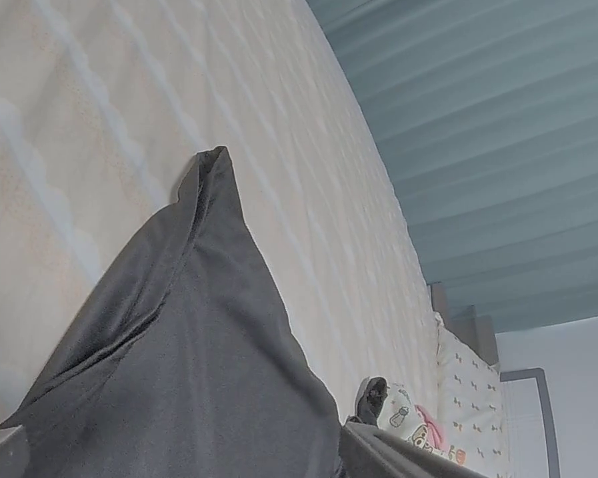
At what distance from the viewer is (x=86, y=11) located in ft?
0.661

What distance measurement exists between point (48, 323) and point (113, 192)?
0.299 feet

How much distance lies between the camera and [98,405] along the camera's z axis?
0.144 metres

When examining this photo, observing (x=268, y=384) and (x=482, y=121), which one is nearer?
(x=268, y=384)

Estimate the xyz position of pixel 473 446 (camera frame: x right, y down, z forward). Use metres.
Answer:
(0.628, 0.658, 1.051)

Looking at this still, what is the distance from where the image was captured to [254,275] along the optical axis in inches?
11.34

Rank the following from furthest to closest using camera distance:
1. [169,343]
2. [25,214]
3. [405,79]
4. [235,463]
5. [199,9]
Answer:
[405,79], [199,9], [235,463], [169,343], [25,214]

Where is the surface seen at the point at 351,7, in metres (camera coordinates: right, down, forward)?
(0.249, -0.876, 1.245)

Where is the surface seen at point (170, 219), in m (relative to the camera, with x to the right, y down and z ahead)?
(-0.084, -0.014, 0.219)

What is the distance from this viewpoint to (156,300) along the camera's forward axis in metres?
0.193

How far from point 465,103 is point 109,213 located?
1.493m

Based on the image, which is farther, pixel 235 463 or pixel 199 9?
pixel 199 9

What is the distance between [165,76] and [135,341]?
22.1 centimetres

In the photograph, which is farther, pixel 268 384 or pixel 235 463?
pixel 268 384

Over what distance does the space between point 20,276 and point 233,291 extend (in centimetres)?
15.9

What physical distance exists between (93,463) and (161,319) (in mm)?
94

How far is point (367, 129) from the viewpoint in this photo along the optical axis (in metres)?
1.126

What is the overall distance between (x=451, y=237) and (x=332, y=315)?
1.351 m

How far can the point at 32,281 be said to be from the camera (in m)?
0.130

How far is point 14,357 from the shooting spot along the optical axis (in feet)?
0.370

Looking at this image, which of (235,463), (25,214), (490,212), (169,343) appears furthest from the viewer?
(490,212)

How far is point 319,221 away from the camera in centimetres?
48.9

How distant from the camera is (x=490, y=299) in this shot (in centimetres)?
178.8
